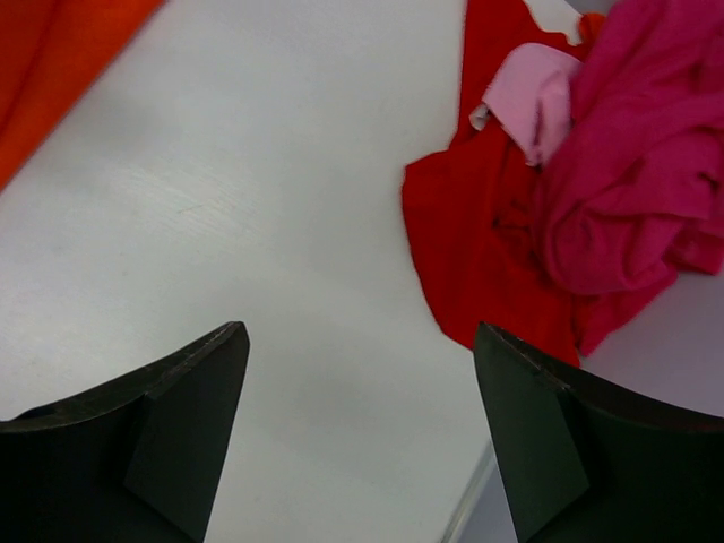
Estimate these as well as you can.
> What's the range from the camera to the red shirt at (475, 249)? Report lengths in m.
0.411 m
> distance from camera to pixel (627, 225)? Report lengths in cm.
37.1 cm
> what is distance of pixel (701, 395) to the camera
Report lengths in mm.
386 mm
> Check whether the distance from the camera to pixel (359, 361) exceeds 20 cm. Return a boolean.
true
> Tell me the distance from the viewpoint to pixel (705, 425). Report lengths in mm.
60 mm
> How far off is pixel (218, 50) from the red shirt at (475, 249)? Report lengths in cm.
29.0 cm
